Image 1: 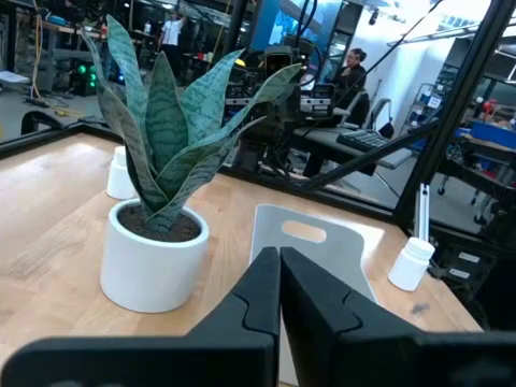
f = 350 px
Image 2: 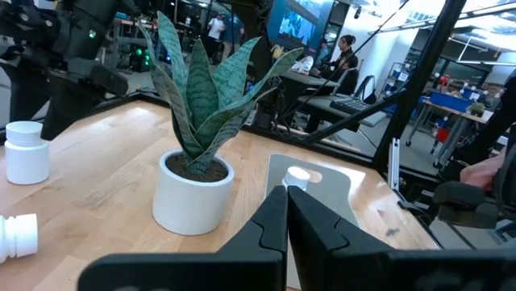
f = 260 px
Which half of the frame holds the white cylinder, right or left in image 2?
Left.

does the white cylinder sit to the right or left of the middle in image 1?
Right.

